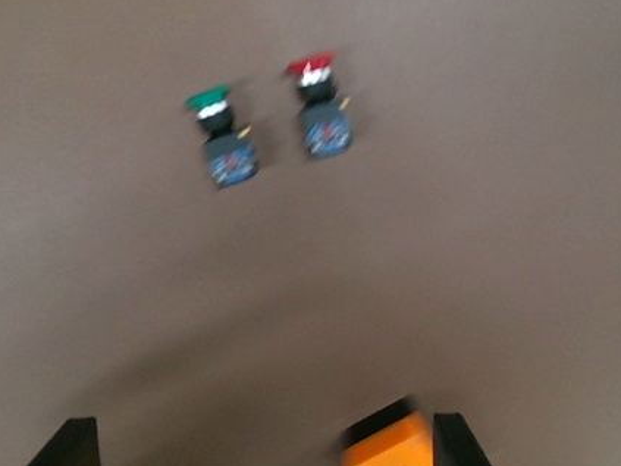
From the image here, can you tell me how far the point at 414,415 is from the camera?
55.4 centimetres

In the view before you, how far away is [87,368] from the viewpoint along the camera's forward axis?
556 mm

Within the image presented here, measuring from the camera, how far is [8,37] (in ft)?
1.55

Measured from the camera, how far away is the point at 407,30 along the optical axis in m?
0.46

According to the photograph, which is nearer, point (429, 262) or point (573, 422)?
point (429, 262)

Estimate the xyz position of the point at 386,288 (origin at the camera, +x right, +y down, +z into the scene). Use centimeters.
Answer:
(6.9, 5.1, 52.1)

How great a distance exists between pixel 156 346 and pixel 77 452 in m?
0.42

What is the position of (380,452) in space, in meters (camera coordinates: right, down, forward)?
(0.061, 0.189, 0.497)

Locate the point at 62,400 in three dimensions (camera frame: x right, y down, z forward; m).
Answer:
(-0.248, 0.167, 0.567)

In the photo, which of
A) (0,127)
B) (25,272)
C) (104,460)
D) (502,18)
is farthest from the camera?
(104,460)

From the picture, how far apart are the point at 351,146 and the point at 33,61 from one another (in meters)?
0.28

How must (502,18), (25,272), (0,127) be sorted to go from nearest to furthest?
(502,18) → (0,127) → (25,272)

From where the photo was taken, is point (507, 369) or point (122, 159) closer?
point (122, 159)

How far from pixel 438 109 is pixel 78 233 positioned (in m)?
0.34

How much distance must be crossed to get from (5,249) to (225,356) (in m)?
0.23

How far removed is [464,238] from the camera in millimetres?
505

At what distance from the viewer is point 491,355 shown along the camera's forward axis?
53.5 cm

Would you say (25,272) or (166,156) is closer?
(166,156)

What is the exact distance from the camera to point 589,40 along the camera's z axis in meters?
0.46

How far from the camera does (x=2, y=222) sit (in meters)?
0.52

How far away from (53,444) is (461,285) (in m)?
0.43

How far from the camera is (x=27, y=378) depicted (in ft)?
1.84

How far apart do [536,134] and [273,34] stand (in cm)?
23.6
